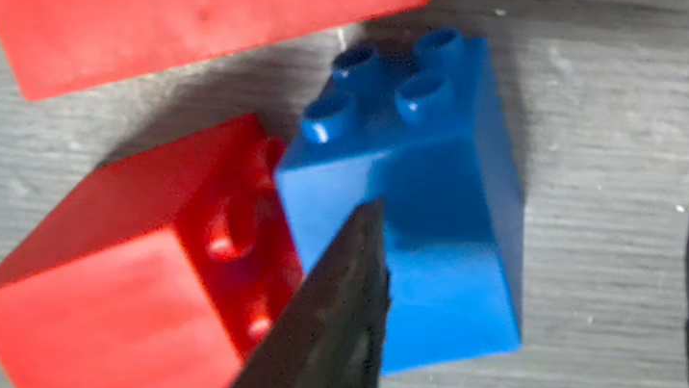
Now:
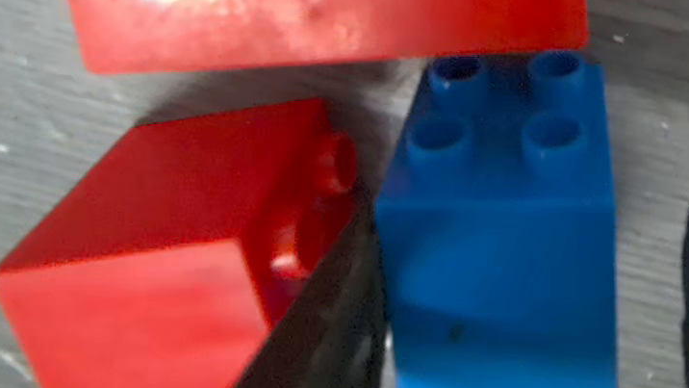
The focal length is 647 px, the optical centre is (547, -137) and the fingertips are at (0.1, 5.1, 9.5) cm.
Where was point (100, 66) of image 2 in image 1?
[36, 94]
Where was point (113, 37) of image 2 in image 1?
[42, 66]
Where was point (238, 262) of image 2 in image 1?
[176, 247]
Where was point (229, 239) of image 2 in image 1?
[165, 228]
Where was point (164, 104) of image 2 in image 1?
[117, 146]
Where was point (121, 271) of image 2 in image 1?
[77, 276]
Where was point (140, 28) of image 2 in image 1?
[63, 55]
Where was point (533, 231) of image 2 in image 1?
[413, 169]
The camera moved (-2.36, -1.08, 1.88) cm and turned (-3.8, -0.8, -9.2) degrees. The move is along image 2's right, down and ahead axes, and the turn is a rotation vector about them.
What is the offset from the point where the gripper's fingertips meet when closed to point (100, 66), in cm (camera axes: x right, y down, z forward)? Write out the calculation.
Match in image 1: (36, 94)
Lens distortion: small
Corrected for the turn = (36, 94) rotated by (3.8, 0.8, 9.2) degrees = (33, -36)
Disparity in y = -36 − 66 = -102 px
Pixels from centre = -36 − (-137) = 101 px
Depth = (focal length × move down − pixels from centre × move ahead) ÷ disparity = (647 × (-1.08) − 101 × 1.88) ÷ (-102) = (-698.76 − 189.88) ÷ (-102) = -888.64 ÷ (-102) = 8.7 cm
Right of the camera ≈ -6.0 cm
Down from the camera ≈ 2.5 cm
From the fingertips = (right, down, depth) − fingertips = (-6.0, 2.5, 8.7) − (0.1, 5.1, 9.5) = (-6.1, -2.6, -0.8) cm
Is that point where the fingertips would close? no
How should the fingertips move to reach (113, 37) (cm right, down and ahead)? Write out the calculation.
Match in image 1: (42, 66)
Lens distortion: small
Corrected for the turn = (42, 66) rotated by (3.8, 0.8, 9.2) degrees = (42, -62)
Disparity in y = -62 − 37 = -99 px
Pixels from centre = -62 − (-137) = 75 px
Depth = (focal length × move down − pixels from centre × move ahead) ÷ disparity = (647 × (-1.08) − 75 × 1.88) ÷ (-99) = (-698.76 − 141) ÷ (-99) = -839.76 ÷ (-99) = 8.5 cm
Right of the camera ≈ -5.7 cm
Down from the camera ≈ 2.1 cm
From the fingertips = (right, down, depth) − fingertips = (-5.7, 2.1, 8.5) − (0.1, 5.1, 9.5) = (-5.8, -3.0, -1.0) cm
Is that point where the fingertips would close? no
